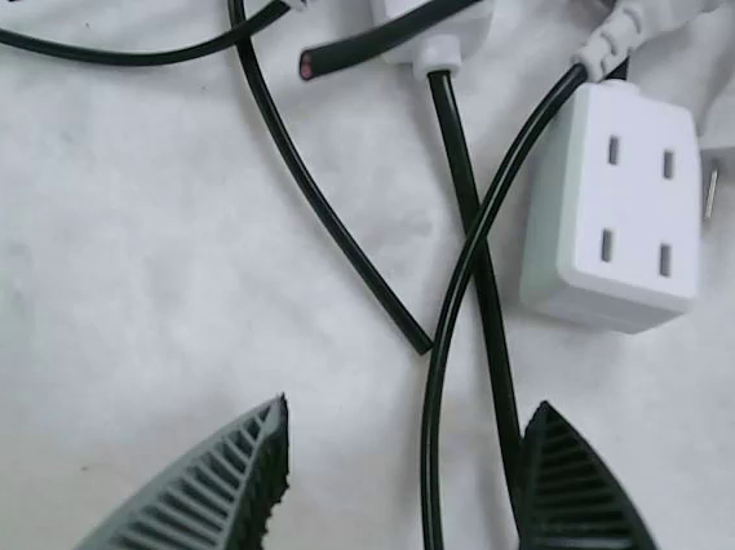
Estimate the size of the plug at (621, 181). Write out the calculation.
Physical span ≈ 5.1 cm
Opposite edges: (604, 327), (633, 86)
Apparent span = √((633 − 604)² + (327 − 86)²) = 243 px
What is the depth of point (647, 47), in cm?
12.9
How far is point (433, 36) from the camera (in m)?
0.13
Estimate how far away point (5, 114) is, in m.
0.14
